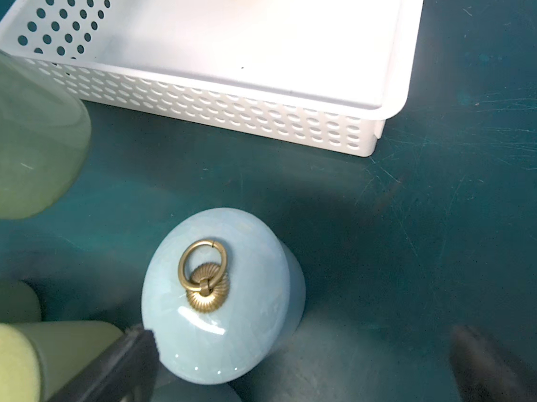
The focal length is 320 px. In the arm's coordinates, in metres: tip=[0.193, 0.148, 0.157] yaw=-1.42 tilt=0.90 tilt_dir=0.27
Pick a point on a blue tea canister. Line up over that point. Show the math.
Blue tea canister: at (223, 286)
Spot straight below the gripper: (327, 338)
Offset right in the picture ≈ -0.046 m
Offset up in the picture ≈ 0.023 m
Picture right, in the arm's axes = (cos(yaw), sin(yaw)) = (cos(-1.42), sin(-1.42)) = (0.150, -0.989)
Picture up, in the arm's axes = (-sin(yaw), cos(yaw)) = (0.989, 0.150)
Move = offset right · picture right + offset up · picture up = -0.046 · (0.150, -0.989) + 0.023 · (0.989, 0.150) = (0.016, 0.049) m
Goal = tip + move = (0.193, 0.148) + (0.016, 0.049) = (0.209, 0.197) m
Length of the move = √(0.016² + 0.049²) = 0.052 m
Lined up before the move (within 0.02 m)? 0.052 ≥ 0.02, so no
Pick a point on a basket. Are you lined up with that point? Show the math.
Basket: at (289, 64)
Spot straight below the gripper: (327, 338)
Offset right in the picture ≈ -0.031 m
Offset up in the picture ≈ 0.232 m
Picture right, in the arm's axes = (cos(yaw), sin(yaw)) = (cos(-1.42), sin(-1.42)) = (0.150, -0.989)
Picture up, in the arm's axes = (-sin(yaw), cos(yaw)) = (0.989, 0.150)
Move = offset right · picture right + offset up · picture up = -0.031 · (0.150, -0.989) + 0.232 · (0.989, 0.150) = (0.225, 0.065) m
Goal = tip + move = (0.193, 0.148) + (0.225, 0.065) = (0.418, 0.213) m
Length of the move = √(0.225² + 0.065²) = 0.234 m
Lined up (within 0.02 m)? 0.234 ≥ 0.02, so no
